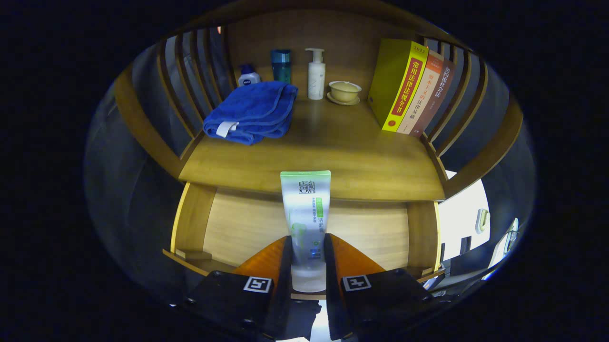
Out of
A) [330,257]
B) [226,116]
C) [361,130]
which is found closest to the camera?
[330,257]

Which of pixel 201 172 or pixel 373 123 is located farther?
pixel 373 123

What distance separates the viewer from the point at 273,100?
255 millimetres

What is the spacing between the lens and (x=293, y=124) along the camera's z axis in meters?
0.332

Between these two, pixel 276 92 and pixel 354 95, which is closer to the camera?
pixel 276 92

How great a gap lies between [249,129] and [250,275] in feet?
0.868

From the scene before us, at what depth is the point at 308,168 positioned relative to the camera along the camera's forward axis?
267mm

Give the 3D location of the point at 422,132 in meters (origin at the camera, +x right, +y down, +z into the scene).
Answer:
(0.310, -0.139, 0.325)

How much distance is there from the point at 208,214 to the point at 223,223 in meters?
0.049

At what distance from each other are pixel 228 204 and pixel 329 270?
1.090 feet

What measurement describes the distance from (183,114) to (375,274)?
1.383 feet

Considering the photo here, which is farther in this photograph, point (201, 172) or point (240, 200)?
point (240, 200)

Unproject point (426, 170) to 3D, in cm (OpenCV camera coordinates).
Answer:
(27.2, -1.7, 28.5)

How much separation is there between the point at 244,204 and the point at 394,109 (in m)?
0.433

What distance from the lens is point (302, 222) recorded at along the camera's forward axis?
5.02 inches

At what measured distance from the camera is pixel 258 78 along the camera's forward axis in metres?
0.360

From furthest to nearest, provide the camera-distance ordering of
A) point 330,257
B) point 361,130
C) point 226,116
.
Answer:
1. point 361,130
2. point 226,116
3. point 330,257

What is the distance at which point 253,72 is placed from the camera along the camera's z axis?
1.105 ft

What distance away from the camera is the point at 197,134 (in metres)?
0.286

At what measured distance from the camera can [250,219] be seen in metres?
0.322

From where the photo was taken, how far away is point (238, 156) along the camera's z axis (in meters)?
0.269

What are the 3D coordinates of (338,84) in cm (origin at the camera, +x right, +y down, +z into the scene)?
(8.6, -30.9, 37.2)

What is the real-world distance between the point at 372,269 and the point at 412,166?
30.3cm
